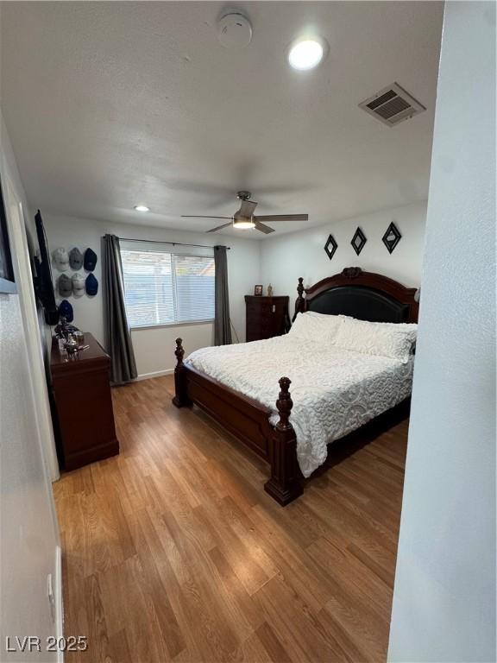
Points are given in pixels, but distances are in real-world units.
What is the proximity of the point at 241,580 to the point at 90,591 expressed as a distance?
0.74 m

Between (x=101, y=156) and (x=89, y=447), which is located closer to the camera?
(x=101, y=156)

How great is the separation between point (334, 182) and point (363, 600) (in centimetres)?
288

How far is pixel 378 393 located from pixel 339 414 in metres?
0.54

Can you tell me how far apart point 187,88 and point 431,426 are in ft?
5.35

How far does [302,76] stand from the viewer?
1.18m

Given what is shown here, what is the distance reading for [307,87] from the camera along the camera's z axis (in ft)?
4.08

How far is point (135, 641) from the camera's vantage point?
1133mm

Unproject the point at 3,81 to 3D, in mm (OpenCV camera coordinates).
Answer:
(-1071, -1090, 1175)

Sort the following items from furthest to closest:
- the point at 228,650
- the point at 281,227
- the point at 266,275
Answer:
the point at 266,275 → the point at 281,227 → the point at 228,650

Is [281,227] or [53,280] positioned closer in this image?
[53,280]

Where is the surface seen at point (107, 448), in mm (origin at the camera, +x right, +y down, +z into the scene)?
(-1223, 1013, 2334)

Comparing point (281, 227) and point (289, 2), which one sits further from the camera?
point (281, 227)

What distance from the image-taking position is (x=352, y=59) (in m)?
1.10

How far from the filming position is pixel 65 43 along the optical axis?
102cm

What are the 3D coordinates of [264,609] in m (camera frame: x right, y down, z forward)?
(0.07, 1.27, 1.24)

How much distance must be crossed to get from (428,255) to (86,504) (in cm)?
239

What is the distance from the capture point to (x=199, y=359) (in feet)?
9.75

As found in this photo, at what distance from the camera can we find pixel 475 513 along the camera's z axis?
517 mm

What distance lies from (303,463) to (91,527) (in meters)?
1.41

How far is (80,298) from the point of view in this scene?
3.69m

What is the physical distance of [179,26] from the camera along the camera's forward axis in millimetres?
951

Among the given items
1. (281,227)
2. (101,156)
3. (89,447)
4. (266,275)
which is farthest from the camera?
(266,275)
